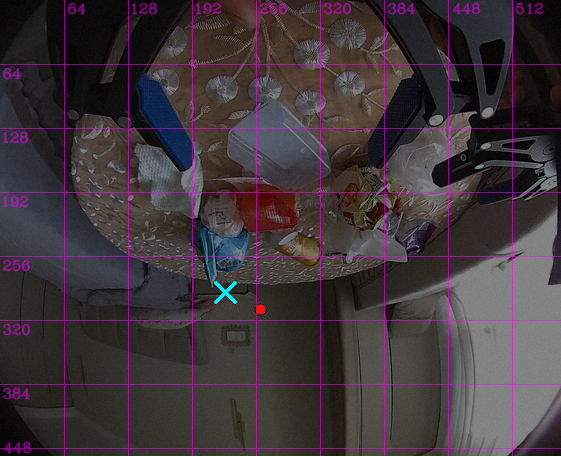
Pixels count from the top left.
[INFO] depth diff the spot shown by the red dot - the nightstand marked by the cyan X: 24.3 cm
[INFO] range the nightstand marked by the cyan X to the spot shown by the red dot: 41.6 cm
